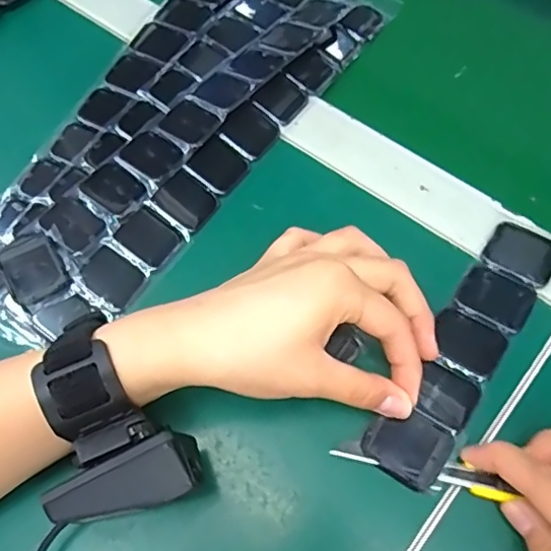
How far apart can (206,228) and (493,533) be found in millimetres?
228

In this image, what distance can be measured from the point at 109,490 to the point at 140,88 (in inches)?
10.32

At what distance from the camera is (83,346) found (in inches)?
9.60

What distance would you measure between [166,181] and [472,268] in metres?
0.192

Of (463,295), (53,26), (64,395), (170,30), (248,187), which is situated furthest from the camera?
(53,26)

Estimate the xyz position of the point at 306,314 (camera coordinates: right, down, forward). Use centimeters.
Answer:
(1.4, 1.7, 25.3)

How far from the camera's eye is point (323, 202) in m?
0.363

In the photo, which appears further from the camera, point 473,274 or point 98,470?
point 473,274

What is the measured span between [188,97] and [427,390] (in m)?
0.243

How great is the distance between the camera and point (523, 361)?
30.3 cm

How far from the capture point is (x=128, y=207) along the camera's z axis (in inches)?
13.59

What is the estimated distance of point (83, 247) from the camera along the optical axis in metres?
0.333

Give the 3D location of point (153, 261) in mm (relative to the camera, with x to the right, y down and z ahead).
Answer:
(-73, -8, 338)

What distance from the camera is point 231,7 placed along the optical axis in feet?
1.415

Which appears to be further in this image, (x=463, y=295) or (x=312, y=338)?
(x=463, y=295)

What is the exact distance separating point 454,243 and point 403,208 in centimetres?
3.8

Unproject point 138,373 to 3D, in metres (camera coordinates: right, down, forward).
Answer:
(-0.060, 0.043, 0.246)

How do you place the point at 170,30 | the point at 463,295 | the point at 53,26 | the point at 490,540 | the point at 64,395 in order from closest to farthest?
the point at 64,395 < the point at 490,540 < the point at 463,295 < the point at 170,30 < the point at 53,26

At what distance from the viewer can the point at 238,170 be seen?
1.202 ft

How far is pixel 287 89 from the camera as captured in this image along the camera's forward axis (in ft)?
1.275

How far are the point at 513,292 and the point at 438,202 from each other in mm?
73

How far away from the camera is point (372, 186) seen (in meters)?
0.359

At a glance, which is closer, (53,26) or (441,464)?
(441,464)
